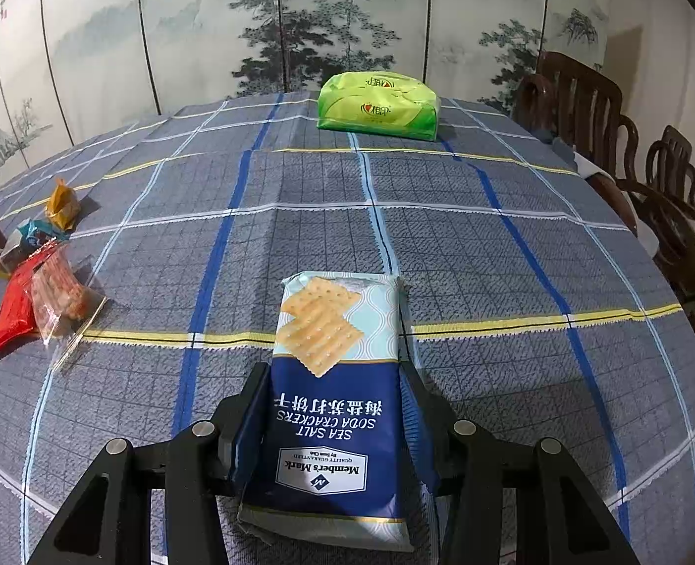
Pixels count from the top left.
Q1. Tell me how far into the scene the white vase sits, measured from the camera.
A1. not in frame

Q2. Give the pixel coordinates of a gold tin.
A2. not visible

Q3. the depth at the green pack?
A3. about 28.7 cm

Q4. How far is it from pixel (x=181, y=258) over to pixel (x=212, y=190)?
A4. about 8.4 cm

Q5. How far into the scene is pixel (x=267, y=251), counting from the camera?
A5. about 17.8 cm

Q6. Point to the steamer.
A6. not found

